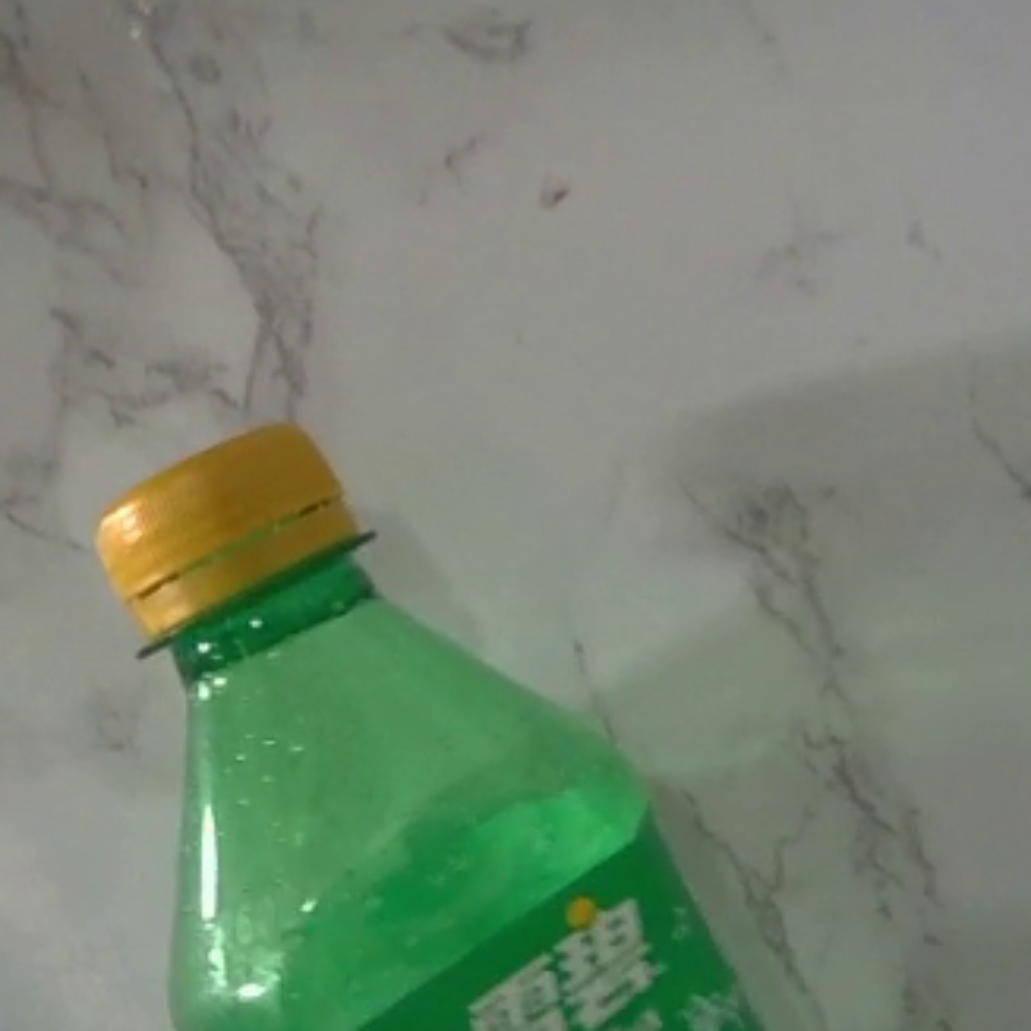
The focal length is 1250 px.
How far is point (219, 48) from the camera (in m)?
0.192
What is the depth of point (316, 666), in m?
0.145
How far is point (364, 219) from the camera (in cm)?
19.0
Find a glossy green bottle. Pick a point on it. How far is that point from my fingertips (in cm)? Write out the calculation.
Where the fingertips would meet: at (514, 892), depth ≈ 9.3 cm
Glossy green bottle: at (414, 909), depth ≈ 13.1 cm
Ahead = object depth - fingertip depth = 13.1 - 9.3 = 3.8 cm
Right of the fingertips ≈ -1.0 cm
Down from the fingertips ≈ 1.7 cm
Distance = √(ahead² + right² + down²) = √(3.8² + (-1.0)² + 1.7²) = 4.3 cm
